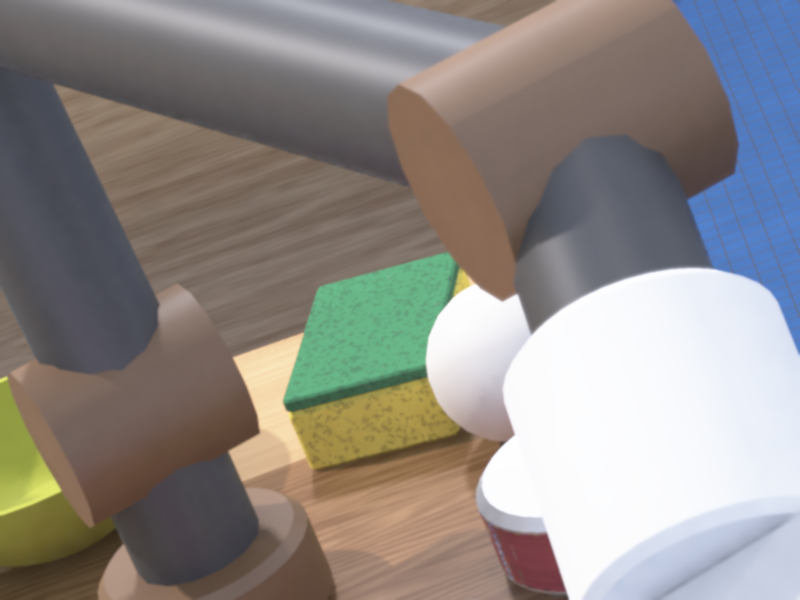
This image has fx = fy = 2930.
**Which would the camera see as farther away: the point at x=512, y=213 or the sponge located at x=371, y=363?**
sponge located at x=371, y=363

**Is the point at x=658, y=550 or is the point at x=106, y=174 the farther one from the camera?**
point at x=106, y=174

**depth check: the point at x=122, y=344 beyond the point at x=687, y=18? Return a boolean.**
false

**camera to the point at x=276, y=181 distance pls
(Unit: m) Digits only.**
1.47

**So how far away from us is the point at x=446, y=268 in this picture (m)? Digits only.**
1.24

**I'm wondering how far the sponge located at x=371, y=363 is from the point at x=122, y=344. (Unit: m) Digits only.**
0.17

